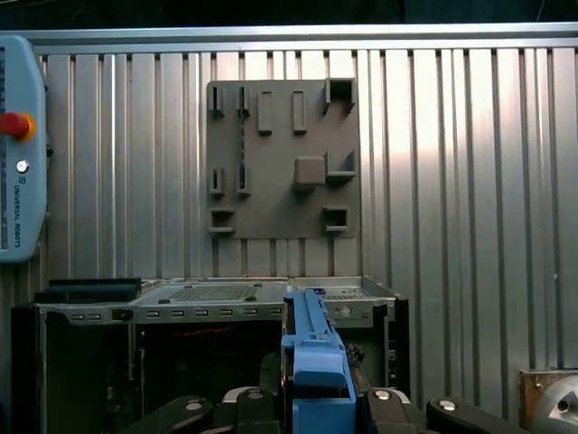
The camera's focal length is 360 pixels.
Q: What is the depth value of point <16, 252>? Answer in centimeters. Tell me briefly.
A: It's about 45.0 cm away.
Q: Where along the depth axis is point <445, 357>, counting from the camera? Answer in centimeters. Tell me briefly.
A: That's 48.8 cm.
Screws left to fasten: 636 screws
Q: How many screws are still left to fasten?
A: 636 screws
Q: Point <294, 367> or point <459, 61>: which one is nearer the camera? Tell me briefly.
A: Should be point <294, 367>.
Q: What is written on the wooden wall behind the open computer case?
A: The wall isn't wooden; it is ribbed metal, and no writing is visible on the part behind the case.
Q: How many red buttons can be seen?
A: There is one red button.
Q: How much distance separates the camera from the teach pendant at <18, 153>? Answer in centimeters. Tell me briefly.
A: Around 45.1 cm.
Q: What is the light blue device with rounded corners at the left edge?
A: It is a Universal Robots teach pendant.
